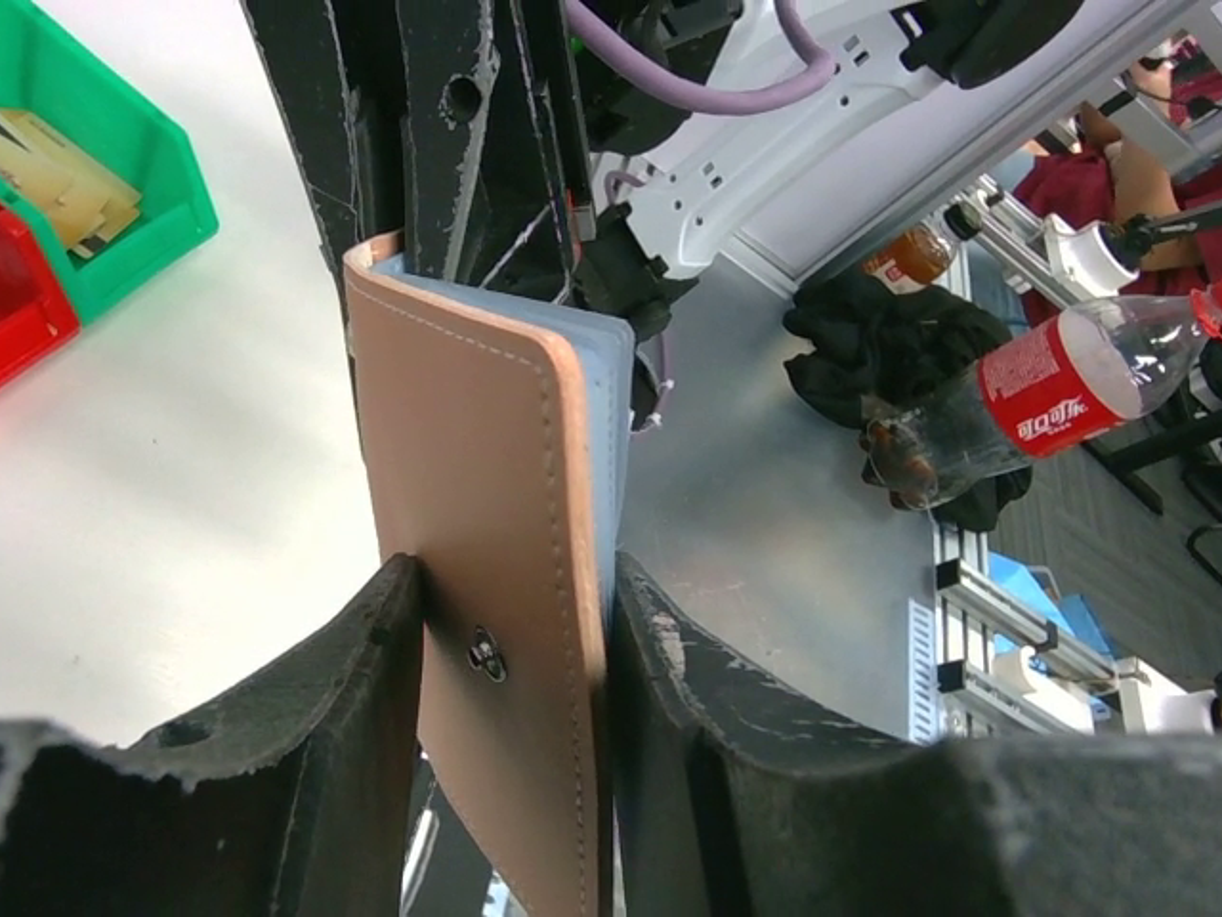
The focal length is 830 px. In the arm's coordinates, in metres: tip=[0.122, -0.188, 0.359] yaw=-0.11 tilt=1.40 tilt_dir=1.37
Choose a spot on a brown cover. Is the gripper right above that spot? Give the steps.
Brown cover: pixel (472, 409)
Spot straight below the gripper: (194, 787)
Error right in the image ≈ -0.024 m, after correcting for the viewing angle (in raw pixels, the point is right of the landing spot)
Error up in the image ≈ 0.007 m
Image right, in the arm's axes = (cos(yaw), sin(yaw)) = (cos(-0.11), sin(-0.11)) = (0.994, -0.110)
Image up, in the arm's axes = (-sin(yaw), cos(yaw)) = (0.110, 0.994)
Move = error right × image right + error up × image up = -0.024 × (0.994, -0.110) + 0.007 × (0.110, 0.994) = (-0.023, 0.010) m
Goal = tip + move = (0.122, -0.188) + (-0.023, 0.010) = (0.099, -0.178) m
Distance to move = √((-0.023)² + 0.010²) = 0.025 m
Lined up (within 0.02 m)? 0.025 ≥ 0.02, so no
